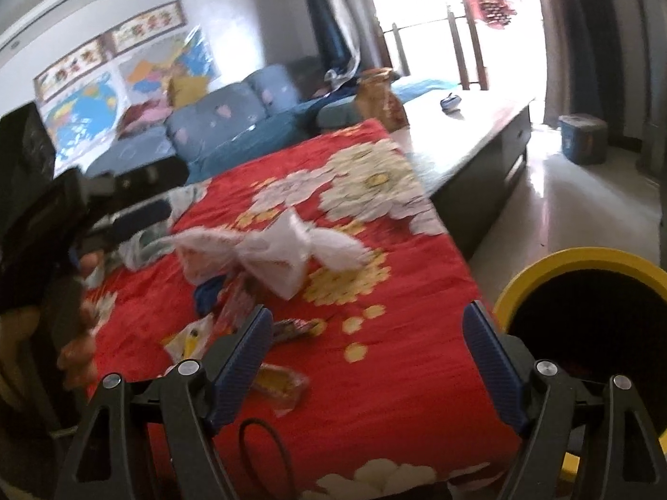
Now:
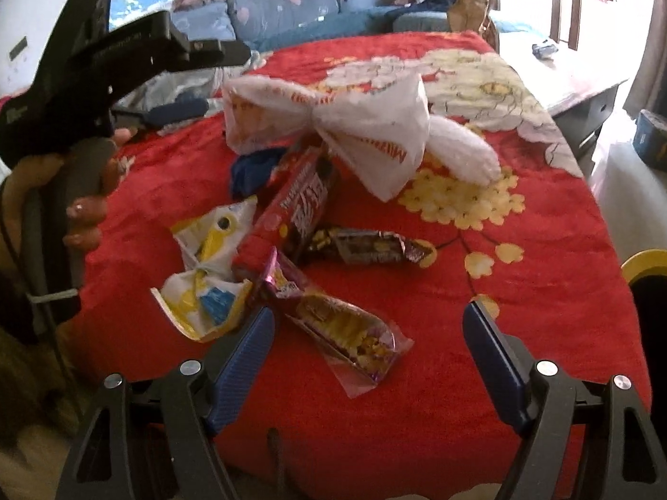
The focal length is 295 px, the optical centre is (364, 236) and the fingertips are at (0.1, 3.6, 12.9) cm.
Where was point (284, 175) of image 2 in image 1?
[226, 295]
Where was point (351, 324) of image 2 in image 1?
[276, 377]
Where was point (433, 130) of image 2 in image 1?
[313, 243]
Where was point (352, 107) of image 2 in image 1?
[255, 241]
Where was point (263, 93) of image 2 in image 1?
[200, 241]
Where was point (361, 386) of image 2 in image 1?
[285, 410]
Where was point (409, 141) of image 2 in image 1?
[292, 257]
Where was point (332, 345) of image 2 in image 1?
[267, 390]
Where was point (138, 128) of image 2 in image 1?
[115, 266]
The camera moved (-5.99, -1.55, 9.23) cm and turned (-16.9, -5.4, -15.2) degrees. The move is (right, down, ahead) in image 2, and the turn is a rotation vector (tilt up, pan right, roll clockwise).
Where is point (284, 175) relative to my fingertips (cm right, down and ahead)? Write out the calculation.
In image 1: (226, 295)
Lens distortion: too large to triangulate
Depth by eye ≈ 19.6 cm
Right of the camera ≈ -5.5 cm
Down from the camera ≈ -4.2 cm
Offset = (right, down, depth) − fingertips = (-5.5, -4.2, 19.6) − (0.1, 3.6, 12.9) = (-5.6, -7.8, 6.7) cm
Between the fingers? no
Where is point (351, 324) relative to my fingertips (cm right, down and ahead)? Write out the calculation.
In image 1: (276, 377)
Lens distortion: too large to triangulate
Depth by eye ≈ 13.6 cm
Right of the camera = (x − centre x) × depth ÷ focal length = (351 − 364) × 13.6 ÷ 295 = -0.6 cm
Down from the camera = (y − centre y) × depth ÷ focal length = (324 − 236) × 13.6 ÷ 295 = 4.1 cm
Offset = (right, down, depth) − fingertips = (-0.6, 4.1, 13.6) − (0.1, 3.6, 12.9) = (-0.7, 0.5, 0.7) cm
Between the fingers? maybe
